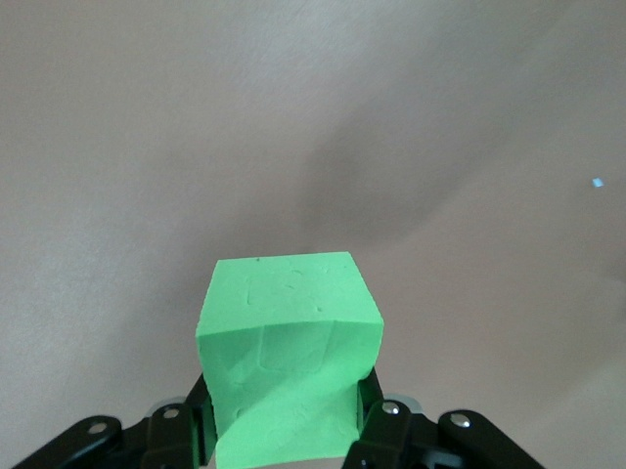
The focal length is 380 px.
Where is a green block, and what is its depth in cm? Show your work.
Position in the image: (290, 331)
Edge pixels: (202, 368), (379, 346)
Size in the image = √((379 - 202)² + (368 - 346)²) = 178 px
Real size ≈ 5.8 cm
Distance = focal length × real size / size in the image = 380 × 5.8 / 178 = 12.4 cm
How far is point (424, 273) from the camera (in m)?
0.275
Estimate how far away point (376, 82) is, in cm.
22.9
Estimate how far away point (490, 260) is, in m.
0.276
